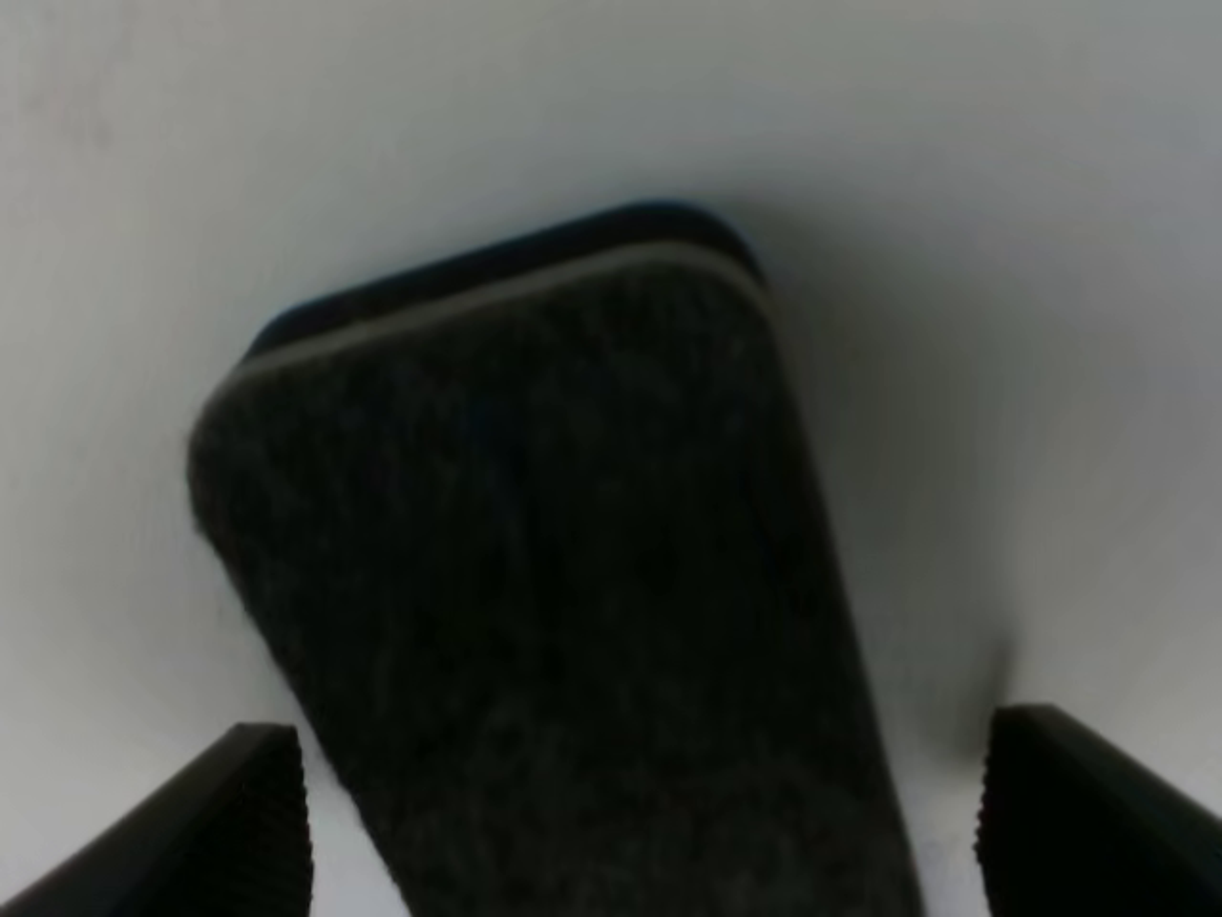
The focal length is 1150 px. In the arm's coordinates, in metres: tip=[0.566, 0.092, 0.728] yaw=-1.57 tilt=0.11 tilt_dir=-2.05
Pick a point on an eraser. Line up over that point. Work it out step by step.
Eraser: pixel (554, 610)
Where the gripper would land: (653, 747)
Gap right in the image ≈ -0.010 m
Gap up in the image ≈ 0.030 m
Image right, in the arm's axes = (cos(yaw), sin(yaw)) = (cos(-1.57), sin(-1.57)) = (0.001, -1.000)
Image up, in the arm's axes = (-sin(yaw), cos(yaw)) = (1.000, 0.001)
Move = gap right × image right + gap up × image up = -0.010 × (0.001, -1.000) + 0.030 × (1.000, 0.001) = (0.030, 0.010) m
Target = tip + move = (0.566, 0.092) + (0.030, 0.010) = (0.596, 0.102) m
Length of the move = √(0.030² + 0.010²) = 0.032 m
Lined up already (within 0.02 m)? 0.032 ≥ 0.02, so no
